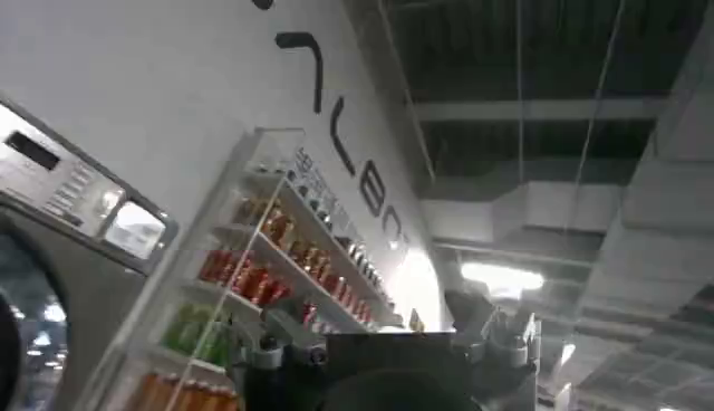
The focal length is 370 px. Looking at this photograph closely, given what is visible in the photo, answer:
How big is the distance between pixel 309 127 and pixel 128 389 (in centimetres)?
198.0

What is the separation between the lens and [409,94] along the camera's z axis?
435.2 centimetres

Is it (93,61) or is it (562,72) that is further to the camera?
(562,72)

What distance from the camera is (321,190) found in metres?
3.061

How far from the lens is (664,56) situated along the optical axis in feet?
10.752

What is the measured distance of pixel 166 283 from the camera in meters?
1.910

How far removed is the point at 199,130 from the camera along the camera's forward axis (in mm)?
1963

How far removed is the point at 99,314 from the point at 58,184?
26.7 cm

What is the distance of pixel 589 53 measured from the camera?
3620 millimetres

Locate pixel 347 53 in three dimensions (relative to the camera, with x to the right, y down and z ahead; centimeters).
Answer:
(-12.0, -137.9, 319.0)

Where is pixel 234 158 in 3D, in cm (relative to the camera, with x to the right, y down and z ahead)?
(-75.9, -32.8, 221.4)

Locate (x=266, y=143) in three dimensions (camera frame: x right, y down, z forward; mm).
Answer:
(-602, -437, 2335)

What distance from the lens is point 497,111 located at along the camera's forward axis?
4003 millimetres

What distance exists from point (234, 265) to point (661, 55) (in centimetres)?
400.5

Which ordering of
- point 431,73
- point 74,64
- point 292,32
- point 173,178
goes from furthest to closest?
point 431,73 > point 292,32 > point 173,178 > point 74,64

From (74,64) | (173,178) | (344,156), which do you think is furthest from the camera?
(344,156)

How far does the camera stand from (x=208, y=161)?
204.4cm

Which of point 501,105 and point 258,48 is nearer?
point 258,48

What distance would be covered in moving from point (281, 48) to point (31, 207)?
7.021 ft

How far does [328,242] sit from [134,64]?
5.121 feet

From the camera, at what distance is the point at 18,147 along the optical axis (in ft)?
1.849

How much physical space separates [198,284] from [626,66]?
4015 mm

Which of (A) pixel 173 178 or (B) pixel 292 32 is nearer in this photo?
(A) pixel 173 178
